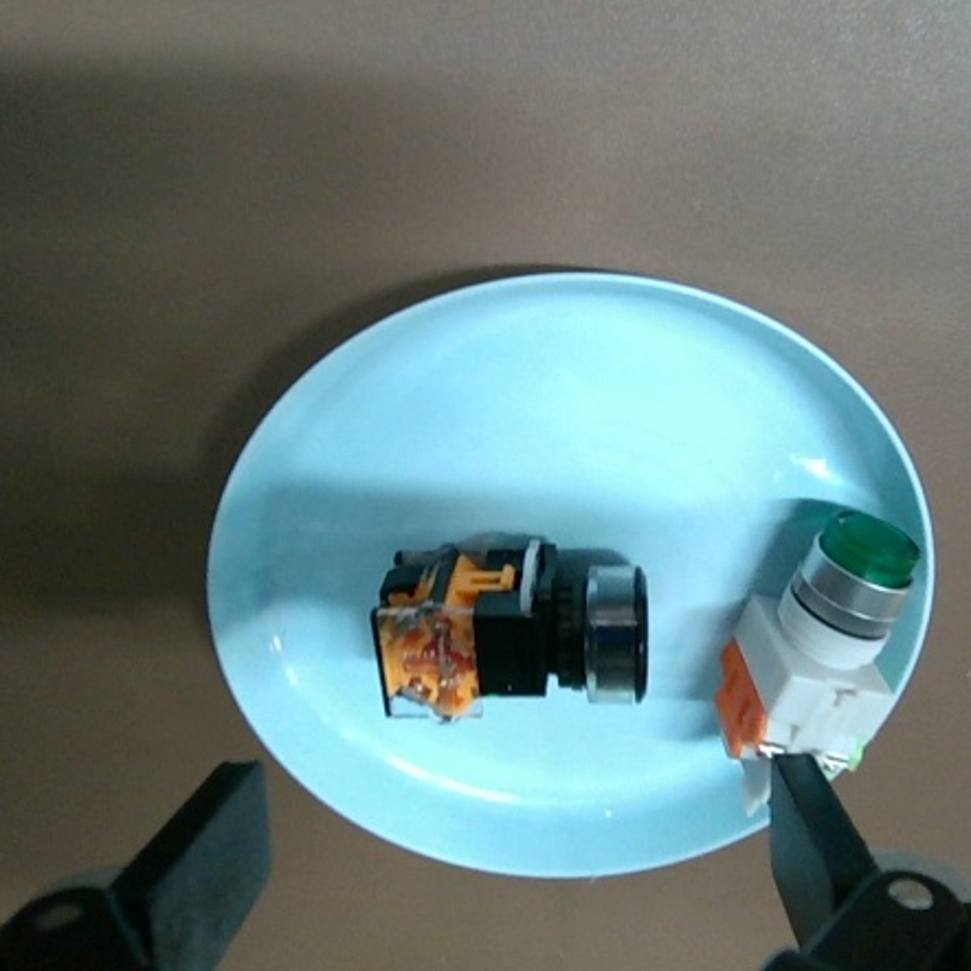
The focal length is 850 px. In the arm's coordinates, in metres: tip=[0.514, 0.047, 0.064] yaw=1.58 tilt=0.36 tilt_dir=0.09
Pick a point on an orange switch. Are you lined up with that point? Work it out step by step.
Orange switch: at (512, 633)
Going straight down, the gripper lands at: (529, 634)
Error right in the image ≈ -0.003 m
Error up in the image ≈ 0.000 m
Image right, in the arm's axes = (cos(yaw), sin(yaw)) = (cos(1.58), sin(1.58)) = (-0.009, 1.000)
Image up, in the arm's axes = (-sin(yaw), cos(yaw)) = (-1.000, -0.009)
Move = error right × image right + error up × image up = -0.003 × (-0.009, 1.000) + 0.000 × (-1.000, -0.009) = (0.000, -0.003) m
Goal = tip + move = (0.514, 0.047) + (0.000, -0.003) = (0.514, 0.044) m
Length of the move = √(0.000² + (-0.003)²) = 0.003 m
Lined up (within 0.02 m)? 0.003 < 0.02, so yes
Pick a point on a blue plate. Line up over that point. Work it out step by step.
Blue plate: at (528, 403)
Going straight down, the gripper lands at: (529, 634)
Error right in the image ≈ 0.002 m
Error up in the image ≈ 0.047 m
Image right, in the arm's axes = (cos(yaw), sin(yaw)) = (cos(1.58), sin(1.58)) = (-0.009, 1.000)
Image up, in the arm's axes = (-sin(yaw), cos(yaw)) = (-1.000, -0.009)
Move = error right × image right + error up × image up = 0.002 × (-0.009, 1.000) + 0.047 × (-1.000, -0.009) = (-0.047, 0.002) m
Goal = tip + move = (0.514, 0.047) + (-0.047, 0.002) = (0.467, 0.049) m
Length of the move = √((-0.047)² + 0.002²) = 0.047 m
Lined up to begin with (within 0.02 m)? 0.047 ≥ 0.02, so no
